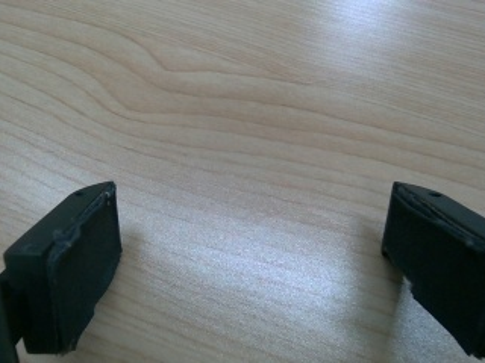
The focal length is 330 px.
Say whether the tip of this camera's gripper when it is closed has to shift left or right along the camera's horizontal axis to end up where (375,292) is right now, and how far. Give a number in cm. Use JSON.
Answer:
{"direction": "right", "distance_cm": 3.8}

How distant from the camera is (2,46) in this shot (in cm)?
14.2

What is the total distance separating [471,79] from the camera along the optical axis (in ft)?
0.469

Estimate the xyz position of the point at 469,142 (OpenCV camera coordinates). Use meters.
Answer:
(0.084, -0.014, 0.127)

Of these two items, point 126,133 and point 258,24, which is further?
point 258,24

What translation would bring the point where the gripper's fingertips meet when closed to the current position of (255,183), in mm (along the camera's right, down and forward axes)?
(3, -6, 2)

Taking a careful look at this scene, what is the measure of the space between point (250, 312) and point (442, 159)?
8.8 centimetres

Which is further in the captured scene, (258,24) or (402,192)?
(258,24)

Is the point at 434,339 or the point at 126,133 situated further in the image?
the point at 126,133

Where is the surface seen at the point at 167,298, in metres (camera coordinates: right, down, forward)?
(-0.022, 0.035, 0.096)

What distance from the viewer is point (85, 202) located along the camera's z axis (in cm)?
7.5

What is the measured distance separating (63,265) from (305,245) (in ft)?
0.232

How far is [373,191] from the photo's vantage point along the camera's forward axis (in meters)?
0.116

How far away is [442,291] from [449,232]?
0.013 m

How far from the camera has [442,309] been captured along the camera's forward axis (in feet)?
0.240

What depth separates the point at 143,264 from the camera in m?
0.100

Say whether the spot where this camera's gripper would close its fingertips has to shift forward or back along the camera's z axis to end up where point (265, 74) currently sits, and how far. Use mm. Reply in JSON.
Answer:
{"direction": "forward", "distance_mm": 27}

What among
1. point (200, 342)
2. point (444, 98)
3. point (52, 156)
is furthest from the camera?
point (444, 98)

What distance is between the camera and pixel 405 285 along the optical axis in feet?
0.334

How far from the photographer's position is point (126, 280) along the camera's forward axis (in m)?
0.098

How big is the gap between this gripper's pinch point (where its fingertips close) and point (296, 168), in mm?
21

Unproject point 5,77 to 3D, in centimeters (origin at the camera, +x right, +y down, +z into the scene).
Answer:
(-10.1, -4.4, 13.3)

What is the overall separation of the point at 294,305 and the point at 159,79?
0.101 meters

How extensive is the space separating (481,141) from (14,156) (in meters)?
0.173

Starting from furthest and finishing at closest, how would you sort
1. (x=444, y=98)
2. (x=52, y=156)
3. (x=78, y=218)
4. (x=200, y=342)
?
(x=444, y=98)
(x=52, y=156)
(x=200, y=342)
(x=78, y=218)

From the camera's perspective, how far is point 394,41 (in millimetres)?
152

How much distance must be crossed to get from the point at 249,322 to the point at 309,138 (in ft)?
0.225
